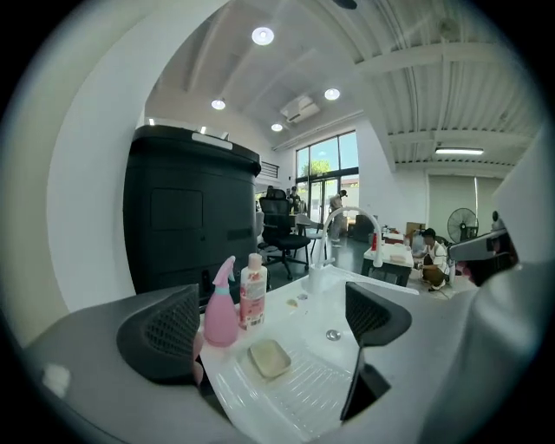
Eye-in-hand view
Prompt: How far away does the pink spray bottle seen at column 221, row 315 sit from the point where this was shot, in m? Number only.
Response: 0.23

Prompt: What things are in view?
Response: sink, faucet, bottles, sponge, office chair, fan, people

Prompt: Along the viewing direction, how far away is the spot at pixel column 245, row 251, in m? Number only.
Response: 0.52

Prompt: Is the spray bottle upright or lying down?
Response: The spray bottle is standing upright.

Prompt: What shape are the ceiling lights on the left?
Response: round

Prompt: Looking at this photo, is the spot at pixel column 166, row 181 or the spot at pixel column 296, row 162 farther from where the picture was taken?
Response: spot at pixel column 296, row 162

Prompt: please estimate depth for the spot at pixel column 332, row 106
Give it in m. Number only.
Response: 4.04

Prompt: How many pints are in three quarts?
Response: six pints

